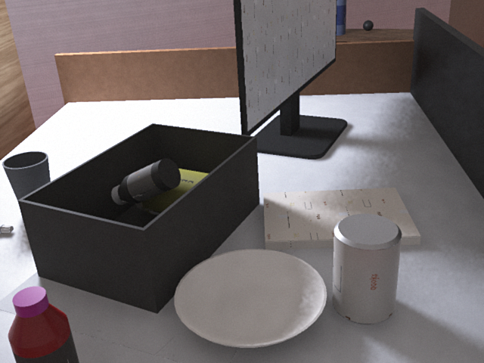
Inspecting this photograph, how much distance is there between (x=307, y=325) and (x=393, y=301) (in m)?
0.114

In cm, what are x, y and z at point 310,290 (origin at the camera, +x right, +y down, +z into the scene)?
(8.3, 13.3, 64.5)

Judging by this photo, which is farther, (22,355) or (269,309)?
(269,309)

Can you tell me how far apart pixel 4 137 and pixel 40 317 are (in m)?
0.997

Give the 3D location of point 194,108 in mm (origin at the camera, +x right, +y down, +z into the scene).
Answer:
(-121, -187, 1359)

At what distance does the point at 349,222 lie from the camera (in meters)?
0.607

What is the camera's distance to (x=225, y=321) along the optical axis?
625 millimetres

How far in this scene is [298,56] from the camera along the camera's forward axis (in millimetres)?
1062

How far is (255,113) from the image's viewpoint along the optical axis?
90.8cm

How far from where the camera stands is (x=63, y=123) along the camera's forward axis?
1310 mm

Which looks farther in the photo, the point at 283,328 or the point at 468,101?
the point at 468,101

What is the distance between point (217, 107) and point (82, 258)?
759mm

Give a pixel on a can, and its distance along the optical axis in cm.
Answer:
[366,268], 57.4 cm

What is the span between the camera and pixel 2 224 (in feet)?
2.867

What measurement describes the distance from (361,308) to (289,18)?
59.3 cm

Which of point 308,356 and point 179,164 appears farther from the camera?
point 179,164

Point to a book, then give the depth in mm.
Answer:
[322,212], 820 mm

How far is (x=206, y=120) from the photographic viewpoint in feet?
4.172

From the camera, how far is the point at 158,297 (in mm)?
647
